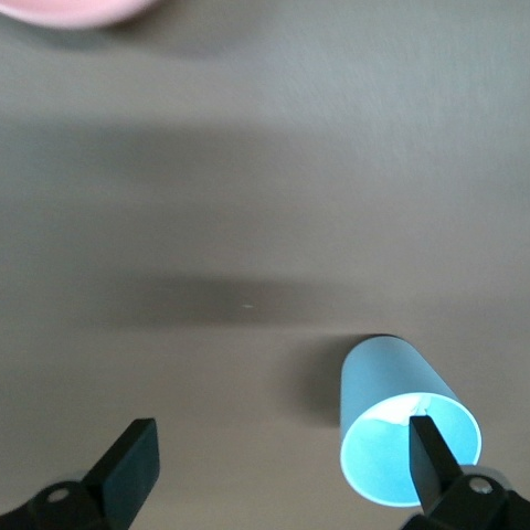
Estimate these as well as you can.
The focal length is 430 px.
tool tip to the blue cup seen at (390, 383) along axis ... 6.1 centimetres
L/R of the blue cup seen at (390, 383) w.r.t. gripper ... right
